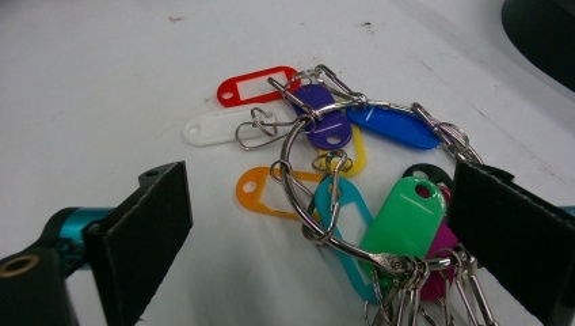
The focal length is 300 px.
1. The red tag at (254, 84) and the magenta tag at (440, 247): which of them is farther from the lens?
red tag
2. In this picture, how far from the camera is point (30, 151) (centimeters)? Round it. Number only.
15
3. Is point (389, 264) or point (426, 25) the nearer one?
point (389, 264)
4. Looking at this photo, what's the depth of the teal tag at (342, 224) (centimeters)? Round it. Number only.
11
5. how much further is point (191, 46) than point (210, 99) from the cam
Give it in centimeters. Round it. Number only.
3
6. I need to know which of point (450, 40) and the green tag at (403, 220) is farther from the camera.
point (450, 40)
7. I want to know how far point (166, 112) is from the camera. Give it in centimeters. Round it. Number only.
16
